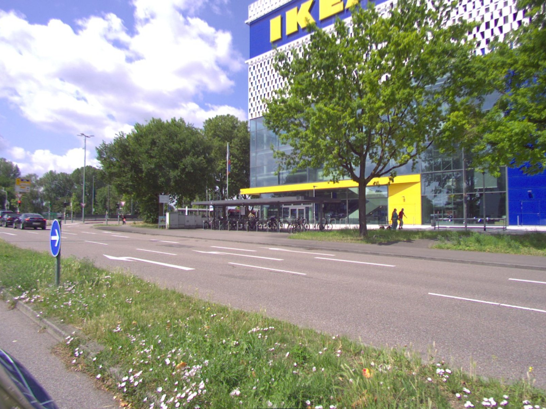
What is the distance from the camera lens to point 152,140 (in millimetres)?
35840

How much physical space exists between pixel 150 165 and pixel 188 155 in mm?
3828

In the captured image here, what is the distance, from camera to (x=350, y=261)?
12.0 m

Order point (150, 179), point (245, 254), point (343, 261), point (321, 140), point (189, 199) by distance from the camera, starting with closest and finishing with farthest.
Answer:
point (343, 261), point (245, 254), point (321, 140), point (150, 179), point (189, 199)

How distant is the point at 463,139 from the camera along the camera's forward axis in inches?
611

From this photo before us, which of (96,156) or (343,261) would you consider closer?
(343,261)

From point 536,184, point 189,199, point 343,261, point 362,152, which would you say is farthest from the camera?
point 189,199

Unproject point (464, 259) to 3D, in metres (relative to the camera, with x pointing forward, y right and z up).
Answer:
(12.42, 7.17, -2.01)

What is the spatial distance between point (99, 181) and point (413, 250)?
1255 inches

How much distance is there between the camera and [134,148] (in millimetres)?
37422

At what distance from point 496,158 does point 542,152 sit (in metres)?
1.71

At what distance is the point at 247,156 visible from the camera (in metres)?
70.2

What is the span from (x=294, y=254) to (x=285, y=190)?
31.8 m

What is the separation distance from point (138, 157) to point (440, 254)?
99.6 ft

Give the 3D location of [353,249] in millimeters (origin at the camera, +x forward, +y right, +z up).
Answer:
(16061, 3813, -2089)

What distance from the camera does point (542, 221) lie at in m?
27.1

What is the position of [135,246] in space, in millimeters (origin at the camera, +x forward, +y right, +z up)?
(17040, -6723, -1990)

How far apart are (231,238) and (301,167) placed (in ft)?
23.0

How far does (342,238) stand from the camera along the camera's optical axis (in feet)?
71.3

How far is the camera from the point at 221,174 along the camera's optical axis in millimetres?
63042

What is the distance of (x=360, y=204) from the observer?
822 inches

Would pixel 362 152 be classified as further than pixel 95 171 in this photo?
No

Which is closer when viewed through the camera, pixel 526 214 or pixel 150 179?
pixel 526 214
